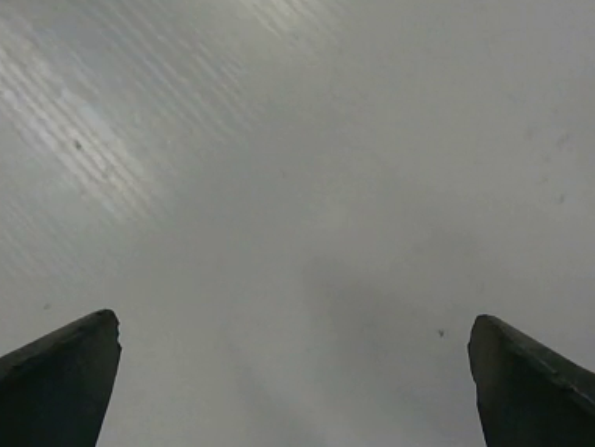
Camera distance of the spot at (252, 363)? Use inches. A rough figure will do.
10 inches

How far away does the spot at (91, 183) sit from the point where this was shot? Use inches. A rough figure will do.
10 inches

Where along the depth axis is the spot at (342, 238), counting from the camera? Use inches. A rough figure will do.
10 inches

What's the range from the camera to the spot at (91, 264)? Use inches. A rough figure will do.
10 inches

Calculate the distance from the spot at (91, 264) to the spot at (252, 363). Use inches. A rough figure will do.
3 inches

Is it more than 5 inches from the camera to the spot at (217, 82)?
Yes

